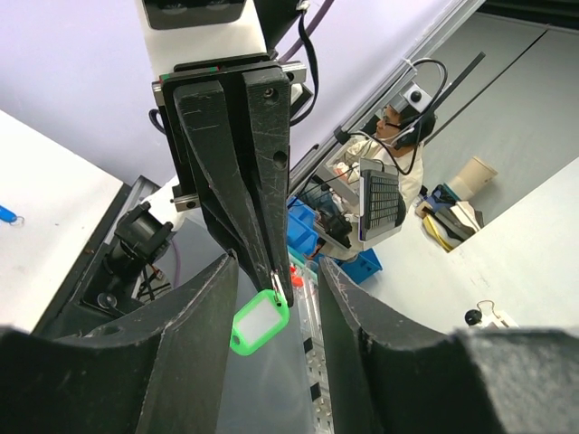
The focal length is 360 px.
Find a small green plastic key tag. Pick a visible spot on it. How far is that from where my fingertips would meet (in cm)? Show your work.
Where the fingertips would meet: at (275, 262), depth ≈ 14.9 cm
Small green plastic key tag: at (264, 316), depth ≈ 18.5 cm
Ahead = object depth - fingertip depth = 18.5 - 14.9 = 3.6 cm
Right of the fingertips ≈ -0.7 cm
Down from the fingertips ≈ 3.3 cm
Distance = √(ahead² + right² + down²) = √(3.6² + (-0.7)² + 3.3²) = 4.9 cm
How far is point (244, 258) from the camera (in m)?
0.20
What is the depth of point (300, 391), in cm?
74.7
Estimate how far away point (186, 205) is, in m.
0.23
